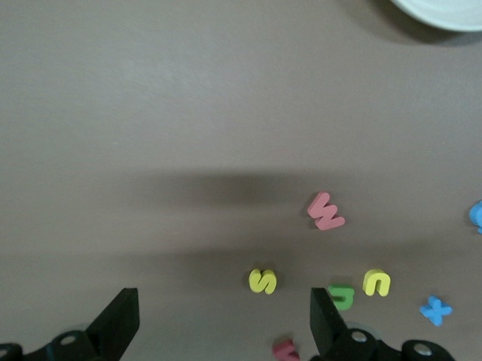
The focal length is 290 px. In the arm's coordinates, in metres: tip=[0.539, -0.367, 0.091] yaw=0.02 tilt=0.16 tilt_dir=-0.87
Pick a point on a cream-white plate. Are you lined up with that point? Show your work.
Cream-white plate: at (457, 15)
Where the gripper would land: (220, 229)
Gap right in the picture: about 0.196 m
Gap up in the picture: about 0.175 m
Picture right, in the arm's axes = (cos(yaw), sin(yaw)) = (cos(0.02), sin(0.02)) = (1.000, 0.020)
Picture up, in the arm's axes = (-sin(yaw), cos(yaw)) = (-0.020, 1.000)
Move = gap right * picture right + gap up * picture up = 0.196 * (1.000, 0.020) + 0.175 * (-0.020, 1.000) = (0.193, 0.179) m
New position = tip + move = (0.539, -0.367) + (0.193, 0.179) = (0.732, -0.188) m
Distance to move = sqrt(0.193^2 + 0.179^2) = 0.263 m
Lined up (within 0.02 m)? 0.263 >= 0.02, so no
